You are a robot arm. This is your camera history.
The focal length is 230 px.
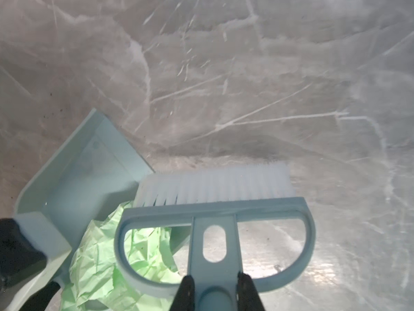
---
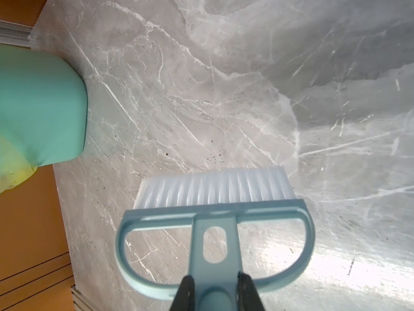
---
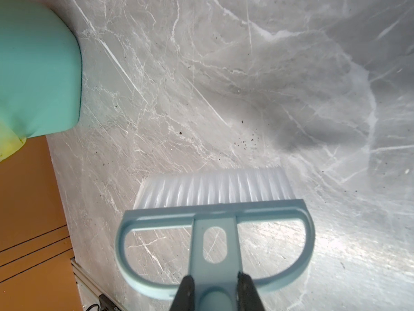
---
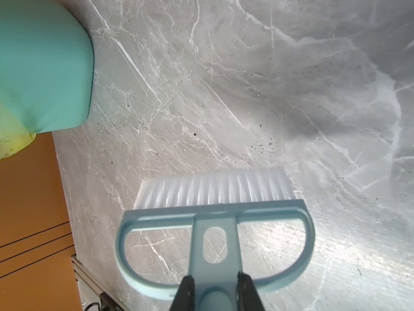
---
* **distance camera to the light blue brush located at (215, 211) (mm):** 114
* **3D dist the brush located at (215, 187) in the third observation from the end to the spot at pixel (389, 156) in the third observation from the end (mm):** 121
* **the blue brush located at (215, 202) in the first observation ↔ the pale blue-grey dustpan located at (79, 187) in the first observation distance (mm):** 156
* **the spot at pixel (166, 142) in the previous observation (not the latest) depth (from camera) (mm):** 285
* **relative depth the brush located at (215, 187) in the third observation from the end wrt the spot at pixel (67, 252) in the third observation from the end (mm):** -620
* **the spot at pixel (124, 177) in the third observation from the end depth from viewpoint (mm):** 410
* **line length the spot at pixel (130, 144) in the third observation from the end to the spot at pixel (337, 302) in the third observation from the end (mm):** 328
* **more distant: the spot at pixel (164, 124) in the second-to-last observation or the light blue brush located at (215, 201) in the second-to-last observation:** spot at pixel (164, 124) in the second-to-last observation
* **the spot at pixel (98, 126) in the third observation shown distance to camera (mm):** 407
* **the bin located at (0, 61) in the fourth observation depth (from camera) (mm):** 305
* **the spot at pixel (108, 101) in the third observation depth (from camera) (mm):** 364
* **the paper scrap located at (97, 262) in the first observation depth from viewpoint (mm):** 171
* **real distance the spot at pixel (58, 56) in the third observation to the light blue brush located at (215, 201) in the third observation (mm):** 378
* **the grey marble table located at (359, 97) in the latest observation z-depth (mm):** 150
